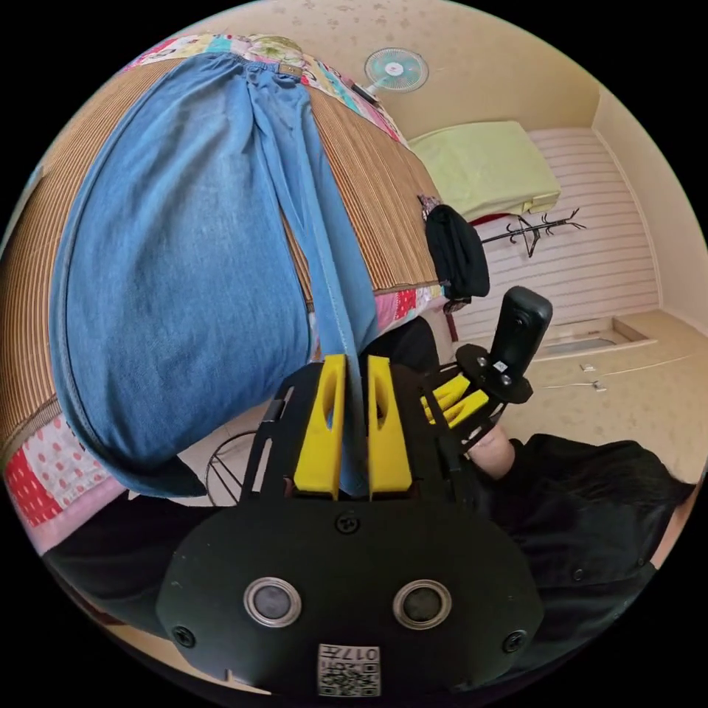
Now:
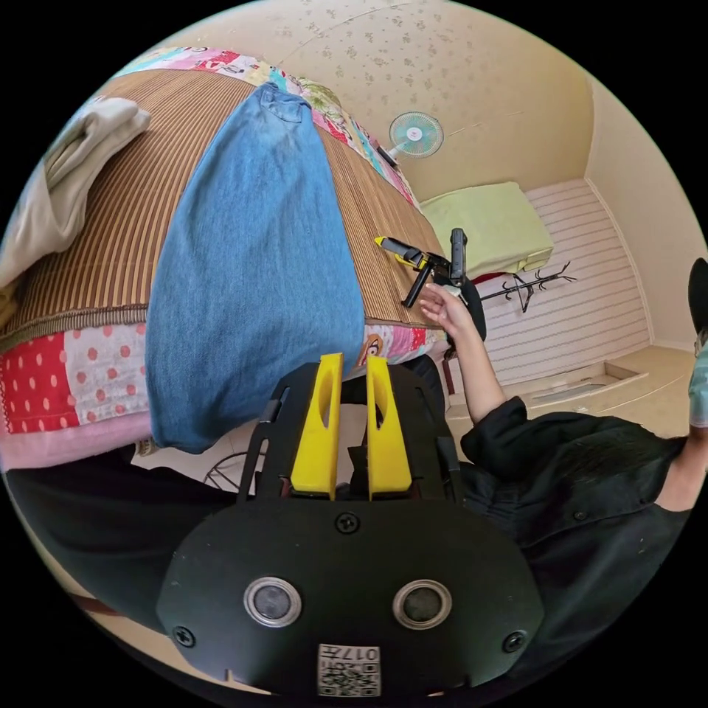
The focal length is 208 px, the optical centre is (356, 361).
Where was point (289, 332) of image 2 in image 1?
[215, 342]
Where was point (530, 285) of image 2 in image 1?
[536, 229]
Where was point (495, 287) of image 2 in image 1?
[499, 229]
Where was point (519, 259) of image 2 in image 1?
[524, 200]
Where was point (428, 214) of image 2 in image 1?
[418, 150]
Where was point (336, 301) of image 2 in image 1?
[282, 278]
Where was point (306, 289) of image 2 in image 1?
[235, 275]
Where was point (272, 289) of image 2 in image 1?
[183, 294]
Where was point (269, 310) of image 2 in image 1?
[181, 324]
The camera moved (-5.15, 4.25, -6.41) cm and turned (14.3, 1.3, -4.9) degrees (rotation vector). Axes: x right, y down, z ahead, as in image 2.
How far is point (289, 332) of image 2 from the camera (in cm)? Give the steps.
In image 1: (215, 342)
Lens distortion: too large to triangulate
Estimated depth ≈ 21.5 cm
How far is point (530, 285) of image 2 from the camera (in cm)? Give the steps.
In image 1: (536, 229)
Lens distortion: too large to triangulate
Estimated depth ≈ 154.8 cm
